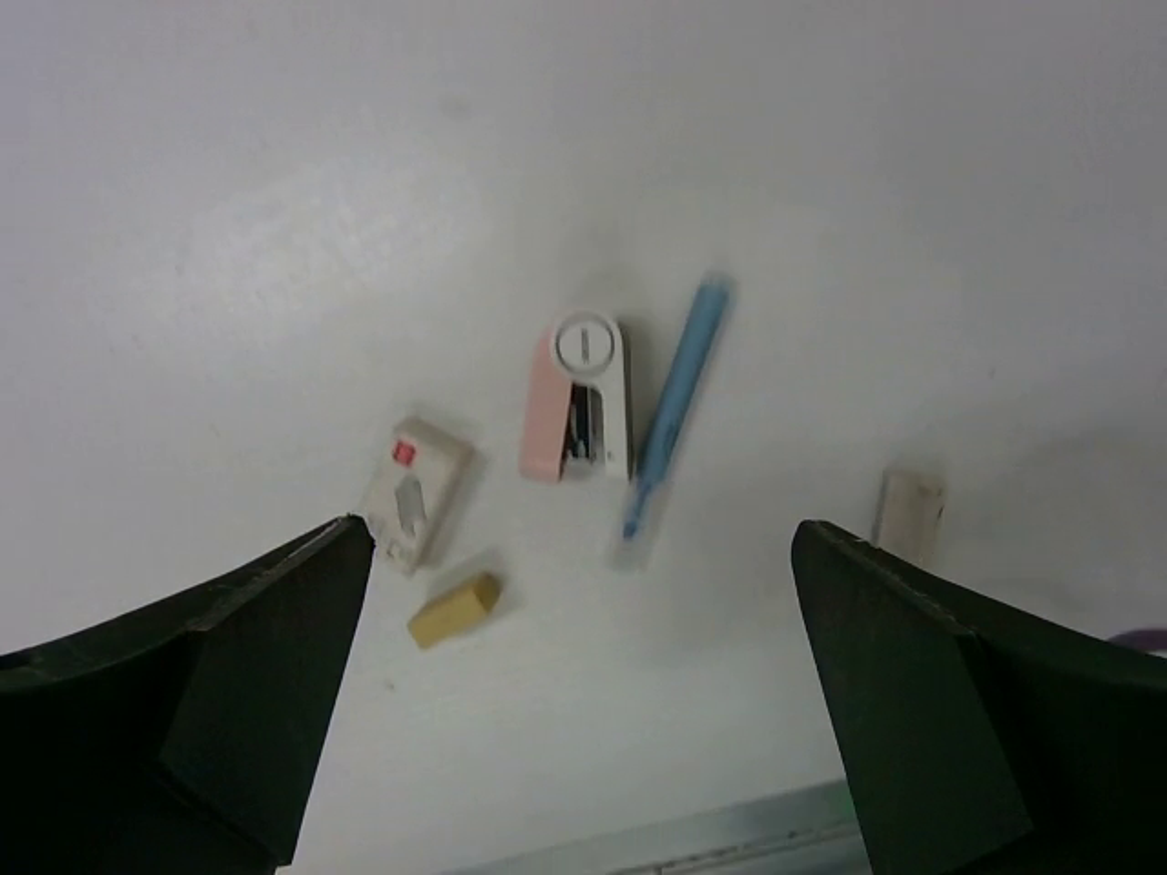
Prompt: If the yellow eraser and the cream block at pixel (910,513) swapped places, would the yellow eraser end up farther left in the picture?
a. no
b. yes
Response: a

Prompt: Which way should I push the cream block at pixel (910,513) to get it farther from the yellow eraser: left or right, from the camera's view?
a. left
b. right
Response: b

